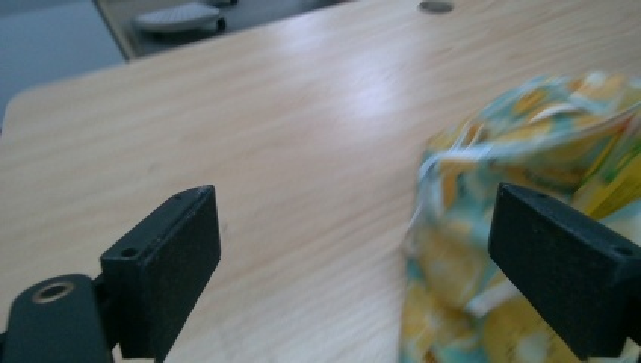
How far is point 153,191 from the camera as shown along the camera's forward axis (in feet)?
0.884

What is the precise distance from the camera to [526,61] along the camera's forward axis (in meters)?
0.367

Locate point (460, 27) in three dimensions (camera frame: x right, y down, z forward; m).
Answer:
(0.182, -0.200, 0.425)

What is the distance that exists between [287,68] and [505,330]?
327mm

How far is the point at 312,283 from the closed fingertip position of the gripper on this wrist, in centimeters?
11.5

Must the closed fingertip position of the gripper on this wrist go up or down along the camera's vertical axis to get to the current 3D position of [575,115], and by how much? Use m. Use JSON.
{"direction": "up", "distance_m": 0.049}

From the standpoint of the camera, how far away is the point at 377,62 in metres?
0.380

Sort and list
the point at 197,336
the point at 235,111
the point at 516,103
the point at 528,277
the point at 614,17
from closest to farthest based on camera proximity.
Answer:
the point at 528,277, the point at 197,336, the point at 516,103, the point at 235,111, the point at 614,17

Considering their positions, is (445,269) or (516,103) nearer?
(445,269)

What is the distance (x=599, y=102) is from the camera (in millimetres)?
207

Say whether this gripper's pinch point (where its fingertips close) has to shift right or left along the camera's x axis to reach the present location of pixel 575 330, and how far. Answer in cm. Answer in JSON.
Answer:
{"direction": "right", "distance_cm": 4.3}

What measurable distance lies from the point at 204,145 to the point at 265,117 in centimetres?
6.5

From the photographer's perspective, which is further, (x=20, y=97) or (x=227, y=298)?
(x=20, y=97)

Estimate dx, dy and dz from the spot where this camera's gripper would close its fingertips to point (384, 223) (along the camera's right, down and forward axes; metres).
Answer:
(0.037, 0.023, 0.125)

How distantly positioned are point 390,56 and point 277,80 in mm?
138

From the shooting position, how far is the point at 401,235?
231 millimetres

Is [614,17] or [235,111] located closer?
[235,111]

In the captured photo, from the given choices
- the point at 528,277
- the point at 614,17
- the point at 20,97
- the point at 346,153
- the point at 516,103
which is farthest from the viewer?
the point at 614,17

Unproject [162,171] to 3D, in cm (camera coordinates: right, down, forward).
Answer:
(-13.7, -0.9, 28.4)

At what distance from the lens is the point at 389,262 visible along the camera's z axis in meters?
0.218

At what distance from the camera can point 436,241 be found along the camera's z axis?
0.206 meters

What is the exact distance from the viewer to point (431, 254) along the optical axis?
206 millimetres

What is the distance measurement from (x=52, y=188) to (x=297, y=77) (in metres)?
0.254

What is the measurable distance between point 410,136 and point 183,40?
167.7 cm

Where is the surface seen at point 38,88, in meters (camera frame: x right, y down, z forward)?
(-0.332, -0.110, 0.383)

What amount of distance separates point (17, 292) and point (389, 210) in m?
0.260

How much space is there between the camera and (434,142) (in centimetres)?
27.7
